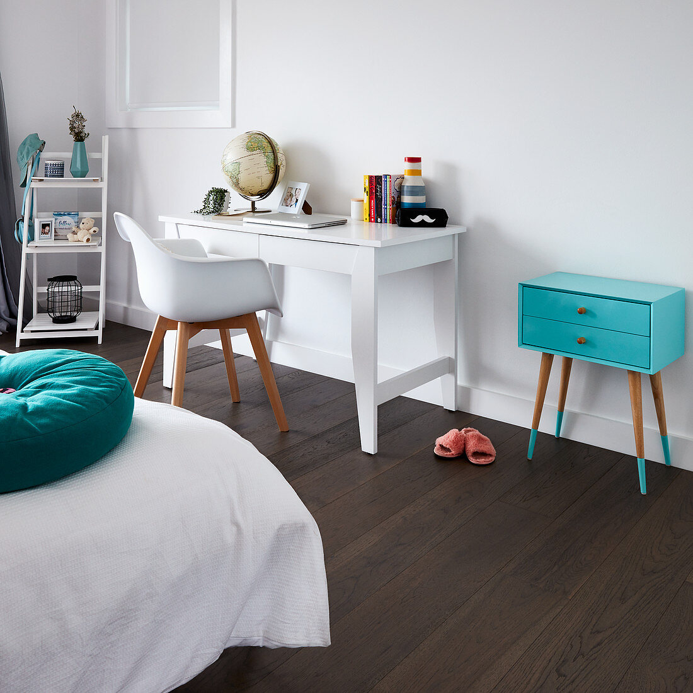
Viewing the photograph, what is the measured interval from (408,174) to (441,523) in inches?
49.7

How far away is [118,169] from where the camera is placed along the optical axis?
380cm

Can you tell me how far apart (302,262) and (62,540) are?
1.60 m

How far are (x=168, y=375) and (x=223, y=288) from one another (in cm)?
69

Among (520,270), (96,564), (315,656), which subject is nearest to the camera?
(96,564)

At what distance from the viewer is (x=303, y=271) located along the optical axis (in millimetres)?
3070

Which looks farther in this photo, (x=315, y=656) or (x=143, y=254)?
(x=143, y=254)

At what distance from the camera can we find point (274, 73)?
118 inches

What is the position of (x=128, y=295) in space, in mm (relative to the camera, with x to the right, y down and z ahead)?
(-1224, -284, 3930)

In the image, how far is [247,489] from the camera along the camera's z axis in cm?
115

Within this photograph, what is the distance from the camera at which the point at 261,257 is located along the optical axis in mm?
2553

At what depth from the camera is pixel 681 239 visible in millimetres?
2104

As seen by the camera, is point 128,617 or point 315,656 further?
point 315,656

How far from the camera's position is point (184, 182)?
345cm

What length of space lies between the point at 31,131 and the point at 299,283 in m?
1.85

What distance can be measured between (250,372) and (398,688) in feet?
6.40

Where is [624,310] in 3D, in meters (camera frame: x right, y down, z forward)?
(0.78, -0.10, 1.96)

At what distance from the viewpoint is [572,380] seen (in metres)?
2.41

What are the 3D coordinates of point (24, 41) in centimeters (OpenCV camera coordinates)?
(-168, -160, 366)

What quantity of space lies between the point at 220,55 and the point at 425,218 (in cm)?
141

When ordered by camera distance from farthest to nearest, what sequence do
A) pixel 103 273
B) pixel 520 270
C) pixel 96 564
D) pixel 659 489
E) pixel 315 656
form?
pixel 103 273, pixel 520 270, pixel 659 489, pixel 315 656, pixel 96 564

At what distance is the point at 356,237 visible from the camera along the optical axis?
88.6 inches

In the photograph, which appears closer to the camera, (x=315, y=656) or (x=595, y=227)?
(x=315, y=656)
